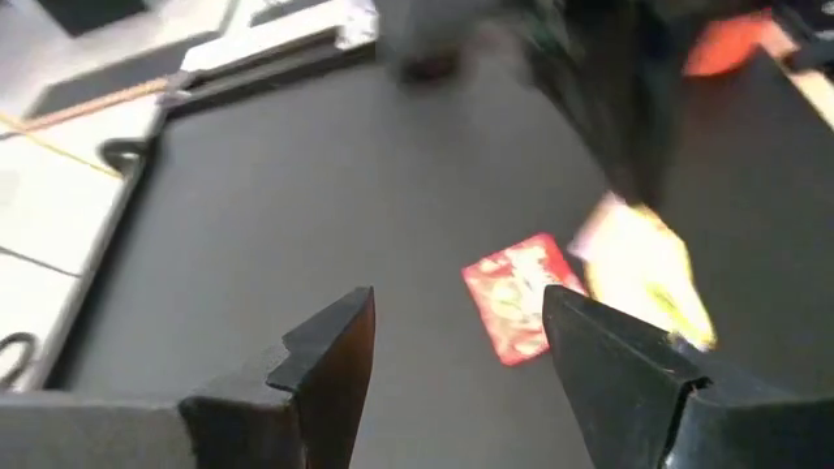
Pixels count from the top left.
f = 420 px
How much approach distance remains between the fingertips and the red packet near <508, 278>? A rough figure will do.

Still 20 cm.

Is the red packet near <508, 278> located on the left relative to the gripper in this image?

no

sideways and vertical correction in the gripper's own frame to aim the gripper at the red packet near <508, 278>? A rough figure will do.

It's 6 cm to the right and 8 cm down in the gripper's frame.

